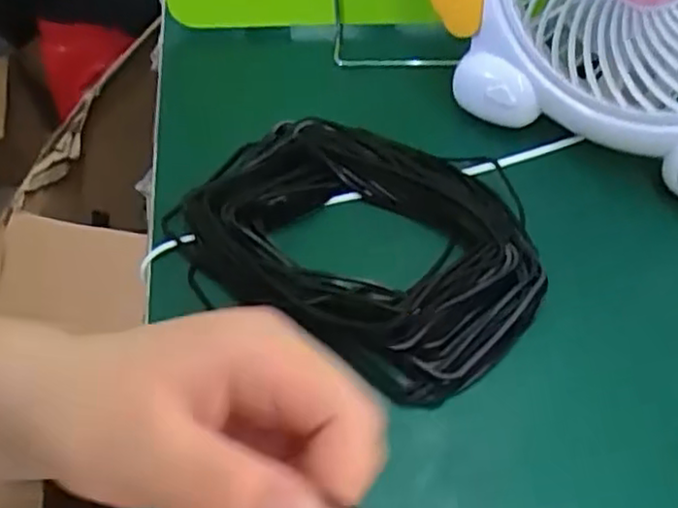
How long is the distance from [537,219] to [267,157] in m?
0.178

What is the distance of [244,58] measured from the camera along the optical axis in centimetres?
60.8

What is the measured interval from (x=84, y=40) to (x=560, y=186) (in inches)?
40.19

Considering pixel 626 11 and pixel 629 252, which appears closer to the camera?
pixel 626 11

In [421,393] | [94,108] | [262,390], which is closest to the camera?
[262,390]

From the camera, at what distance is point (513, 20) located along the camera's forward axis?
42.3 centimetres

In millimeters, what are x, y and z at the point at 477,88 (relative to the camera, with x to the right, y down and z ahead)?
(90, -107, 444)

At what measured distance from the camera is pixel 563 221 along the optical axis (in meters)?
0.439

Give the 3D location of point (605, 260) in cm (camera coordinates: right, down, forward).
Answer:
(16.3, 0.4, 41.9)

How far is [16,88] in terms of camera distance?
4.803 feet

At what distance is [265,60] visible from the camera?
59.4 centimetres

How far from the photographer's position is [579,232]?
0.433m

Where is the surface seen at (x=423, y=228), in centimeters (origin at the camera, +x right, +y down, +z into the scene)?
(5.2, -1.6, 42.6)

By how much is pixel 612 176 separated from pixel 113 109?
742 millimetres

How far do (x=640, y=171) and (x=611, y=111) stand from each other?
0.050 meters

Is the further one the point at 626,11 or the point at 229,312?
the point at 626,11

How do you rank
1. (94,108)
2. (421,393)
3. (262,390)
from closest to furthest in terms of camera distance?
(262,390) < (421,393) < (94,108)

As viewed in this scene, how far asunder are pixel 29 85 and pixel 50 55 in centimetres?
19.8

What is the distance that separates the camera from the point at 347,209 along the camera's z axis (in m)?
0.440

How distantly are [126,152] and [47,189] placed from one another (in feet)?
0.811

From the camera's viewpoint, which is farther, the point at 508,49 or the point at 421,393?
the point at 508,49

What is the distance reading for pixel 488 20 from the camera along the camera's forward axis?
42.8 cm

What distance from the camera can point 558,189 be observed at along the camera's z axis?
1.474ft
